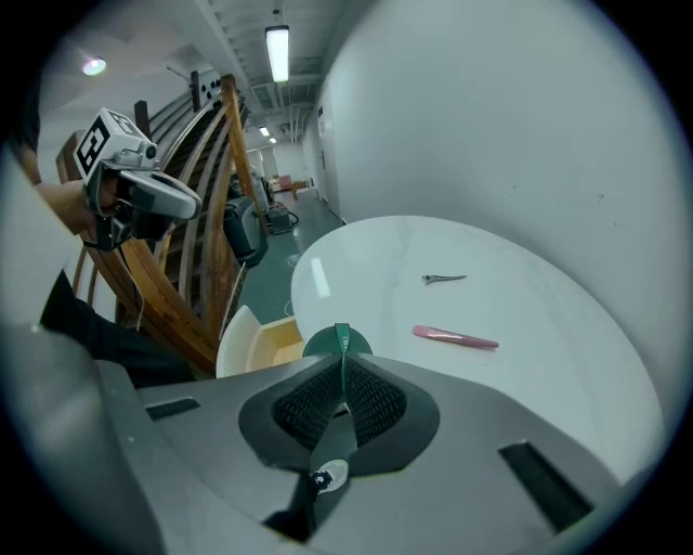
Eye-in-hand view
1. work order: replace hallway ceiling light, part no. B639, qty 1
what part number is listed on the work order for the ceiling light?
the part number listed is B639.
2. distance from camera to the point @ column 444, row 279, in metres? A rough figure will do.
0.26 m.
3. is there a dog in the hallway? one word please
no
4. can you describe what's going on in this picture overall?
it's a fisheye view from a gripper looking over a glossy white rounded table with a couple of small items on it. on the left someone is holding another gripper device with a black and white square marker, near some curved wooden structure. a long hallway with ceiling lights stretches off in the background.
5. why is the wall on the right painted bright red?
it's not red, it's whitish
